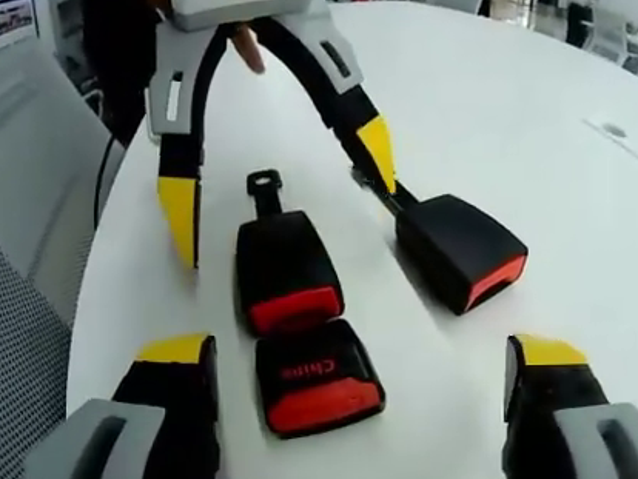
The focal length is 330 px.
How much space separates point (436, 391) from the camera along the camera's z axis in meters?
0.137

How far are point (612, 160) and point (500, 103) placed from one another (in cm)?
17.3

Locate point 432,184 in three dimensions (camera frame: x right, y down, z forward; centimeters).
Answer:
(9.1, -4.4, 24.9)

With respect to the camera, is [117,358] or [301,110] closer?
[117,358]

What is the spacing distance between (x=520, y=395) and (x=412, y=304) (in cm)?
8.2

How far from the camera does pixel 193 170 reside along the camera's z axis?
6.27 inches

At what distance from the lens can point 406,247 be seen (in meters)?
0.195

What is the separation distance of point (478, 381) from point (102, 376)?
0.205 metres

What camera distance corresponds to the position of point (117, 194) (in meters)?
0.282

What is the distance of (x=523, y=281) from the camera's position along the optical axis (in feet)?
0.564

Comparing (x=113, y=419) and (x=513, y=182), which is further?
(x=513, y=182)

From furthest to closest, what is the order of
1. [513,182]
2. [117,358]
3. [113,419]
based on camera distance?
1. [513,182]
2. [117,358]
3. [113,419]

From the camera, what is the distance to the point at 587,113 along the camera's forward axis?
1.108ft

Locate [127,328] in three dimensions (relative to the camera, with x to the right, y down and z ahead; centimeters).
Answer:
(-12.1, 5.9, 17.5)

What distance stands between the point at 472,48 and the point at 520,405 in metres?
0.737

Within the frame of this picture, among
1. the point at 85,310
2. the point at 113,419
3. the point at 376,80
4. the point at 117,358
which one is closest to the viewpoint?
the point at 113,419

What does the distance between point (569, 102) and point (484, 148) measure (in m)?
0.273

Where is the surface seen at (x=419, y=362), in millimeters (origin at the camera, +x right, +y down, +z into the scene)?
(48, 63, 149)

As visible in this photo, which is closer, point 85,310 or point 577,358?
point 577,358

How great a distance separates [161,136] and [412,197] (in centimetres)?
16.4

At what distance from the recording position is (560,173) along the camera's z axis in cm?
24.4

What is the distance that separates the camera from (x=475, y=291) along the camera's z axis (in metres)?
0.149

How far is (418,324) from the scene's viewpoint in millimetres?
165
